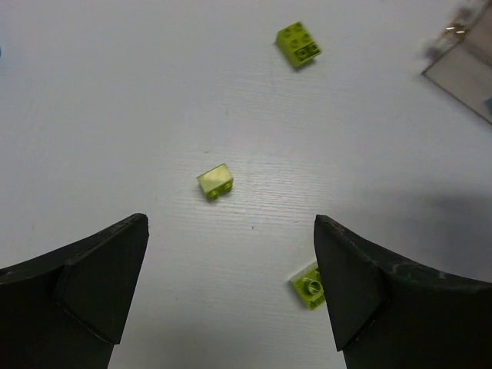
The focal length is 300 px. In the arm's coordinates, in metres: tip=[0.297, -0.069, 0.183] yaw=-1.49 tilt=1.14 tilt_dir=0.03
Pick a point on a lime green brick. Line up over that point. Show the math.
Lime green brick: at (296, 42)
Where the gripper would land: (219, 243)
Error right in the picture ≈ 0.083 m
Error up in the picture ≈ 0.227 m
Picture right, in the arm's axes = (cos(yaw), sin(yaw)) = (cos(-1.49), sin(-1.49)) = (0.081, -0.997)
Picture up, in the arm's axes = (-sin(yaw), cos(yaw)) = (0.997, 0.081)
Move = error right × picture right + error up × picture up = 0.083 × (0.081, -0.997) + 0.227 × (0.997, 0.081) = (0.233, -0.064) m
New position = tip + move = (0.297, -0.069) + (0.233, -0.064) = (0.530, -0.133) m
Distance to move = √(0.233² + (-0.064)²) = 0.242 m
Lined up to begin with (within 0.02 m)? 0.242 ≥ 0.02, so no
